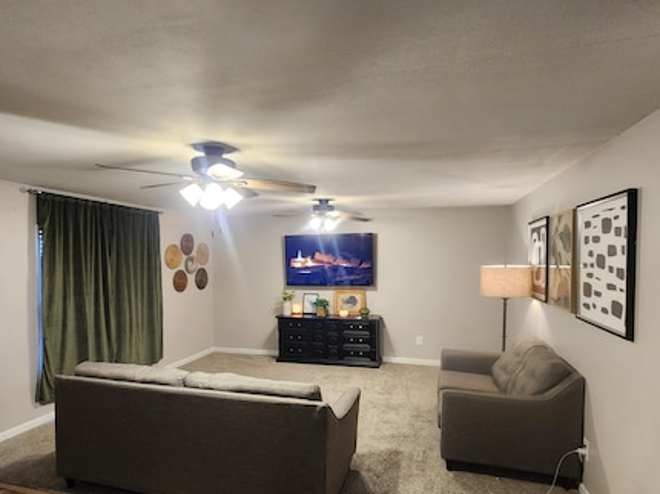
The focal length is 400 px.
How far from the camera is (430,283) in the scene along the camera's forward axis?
561cm

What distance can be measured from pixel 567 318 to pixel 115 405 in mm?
3173

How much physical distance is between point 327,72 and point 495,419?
8.04 feet

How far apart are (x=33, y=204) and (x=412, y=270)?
4441 mm

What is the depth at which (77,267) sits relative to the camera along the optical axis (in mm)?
4043

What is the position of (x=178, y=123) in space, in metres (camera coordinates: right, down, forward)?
(-0.74, -0.60, 1.99)

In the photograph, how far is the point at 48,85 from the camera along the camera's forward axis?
156 cm

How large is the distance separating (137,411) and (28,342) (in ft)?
6.65

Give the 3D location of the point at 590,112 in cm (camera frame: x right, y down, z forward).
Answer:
(120, -61, 189)

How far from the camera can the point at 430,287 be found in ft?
18.4

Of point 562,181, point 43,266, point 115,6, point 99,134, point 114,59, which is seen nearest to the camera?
point 115,6

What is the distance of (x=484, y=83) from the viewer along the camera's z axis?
5.14ft

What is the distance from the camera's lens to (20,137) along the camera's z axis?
221 centimetres

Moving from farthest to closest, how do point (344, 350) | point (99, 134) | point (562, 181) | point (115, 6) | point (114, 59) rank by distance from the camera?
point (344, 350)
point (562, 181)
point (99, 134)
point (114, 59)
point (115, 6)

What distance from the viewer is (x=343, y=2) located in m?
1.07

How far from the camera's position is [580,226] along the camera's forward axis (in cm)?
260

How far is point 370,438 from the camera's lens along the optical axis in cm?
335

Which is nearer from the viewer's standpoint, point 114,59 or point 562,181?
point 114,59

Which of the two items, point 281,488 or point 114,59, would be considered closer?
point 114,59

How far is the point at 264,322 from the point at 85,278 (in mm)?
2783

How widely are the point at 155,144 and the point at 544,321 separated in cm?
339

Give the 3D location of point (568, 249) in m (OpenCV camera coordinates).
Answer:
(1.65, 0.03, 2.78)

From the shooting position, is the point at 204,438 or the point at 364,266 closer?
the point at 204,438
